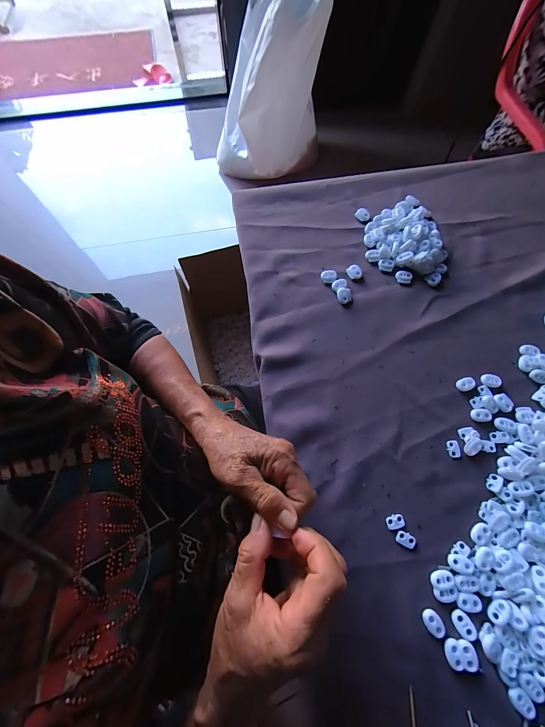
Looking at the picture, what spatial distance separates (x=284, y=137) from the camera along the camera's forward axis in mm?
1003

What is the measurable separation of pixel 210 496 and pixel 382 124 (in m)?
1.656

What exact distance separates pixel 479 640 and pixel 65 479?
1.224 ft

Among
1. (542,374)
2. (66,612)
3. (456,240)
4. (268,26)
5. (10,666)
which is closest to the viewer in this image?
(10,666)

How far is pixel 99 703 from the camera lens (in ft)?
0.484

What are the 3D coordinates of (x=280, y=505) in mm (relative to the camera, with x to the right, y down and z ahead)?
(6, 106, 205)

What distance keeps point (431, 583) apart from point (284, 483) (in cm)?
19.7

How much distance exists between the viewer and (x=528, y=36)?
521mm

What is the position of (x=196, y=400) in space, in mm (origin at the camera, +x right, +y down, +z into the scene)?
(-75, 36, 273)

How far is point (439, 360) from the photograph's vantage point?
1.147 ft

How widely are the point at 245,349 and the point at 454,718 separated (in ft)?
2.579

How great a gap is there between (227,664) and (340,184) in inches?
22.30

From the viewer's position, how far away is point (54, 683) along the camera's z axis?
137mm

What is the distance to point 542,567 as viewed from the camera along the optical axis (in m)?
0.268

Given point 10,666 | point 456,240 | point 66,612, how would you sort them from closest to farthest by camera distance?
point 10,666 < point 66,612 < point 456,240

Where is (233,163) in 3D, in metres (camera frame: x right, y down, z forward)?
(-0.161, -0.831, 1.148)

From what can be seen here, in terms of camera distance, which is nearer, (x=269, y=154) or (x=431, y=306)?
(x=431, y=306)

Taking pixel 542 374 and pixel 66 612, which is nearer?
pixel 66 612

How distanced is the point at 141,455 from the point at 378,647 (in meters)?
0.280

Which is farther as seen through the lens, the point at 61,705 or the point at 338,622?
the point at 338,622

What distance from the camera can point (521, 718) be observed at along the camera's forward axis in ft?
0.781

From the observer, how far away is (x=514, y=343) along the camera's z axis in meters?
0.353

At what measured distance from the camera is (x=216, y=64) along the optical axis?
1996 mm
